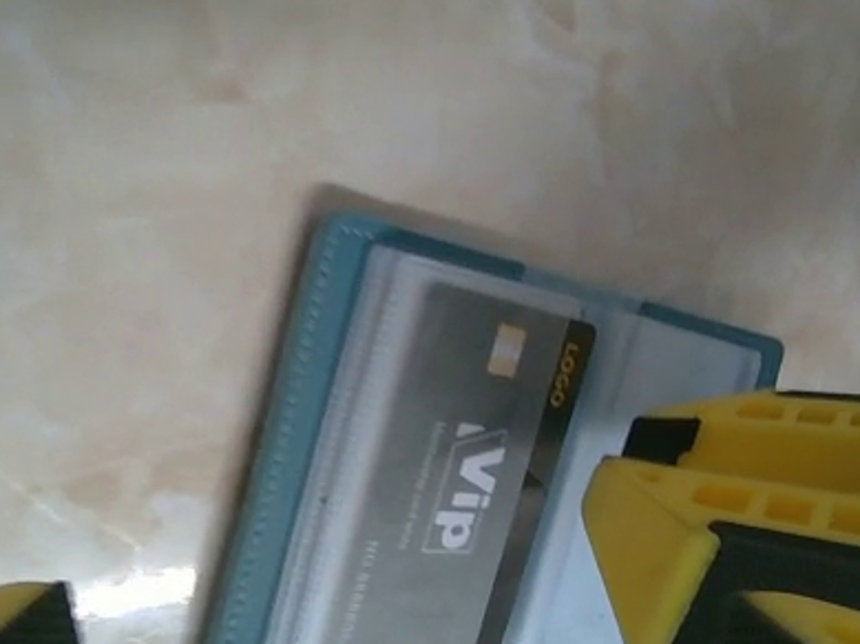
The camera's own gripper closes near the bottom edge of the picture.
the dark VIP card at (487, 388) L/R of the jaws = right
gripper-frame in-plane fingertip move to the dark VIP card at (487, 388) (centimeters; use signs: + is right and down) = [1.9, 2.7]
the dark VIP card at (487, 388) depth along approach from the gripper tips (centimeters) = 9.6
